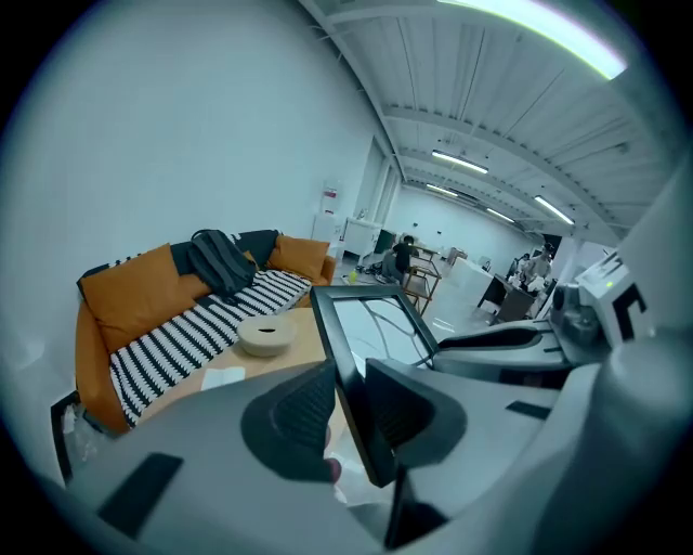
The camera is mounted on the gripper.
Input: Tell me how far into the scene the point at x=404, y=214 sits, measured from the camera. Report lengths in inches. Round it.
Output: The point at x=404, y=214 sits about 193 inches away.
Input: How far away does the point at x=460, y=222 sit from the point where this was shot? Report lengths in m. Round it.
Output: Around 4.43 metres.
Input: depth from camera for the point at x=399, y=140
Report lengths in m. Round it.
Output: The camera is 3.11 metres from the point at x=399, y=140.
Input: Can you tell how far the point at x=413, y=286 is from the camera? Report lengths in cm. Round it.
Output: 155 centimetres, roughly.
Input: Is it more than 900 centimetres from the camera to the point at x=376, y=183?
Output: No.
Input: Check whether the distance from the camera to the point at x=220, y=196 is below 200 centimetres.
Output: Yes.
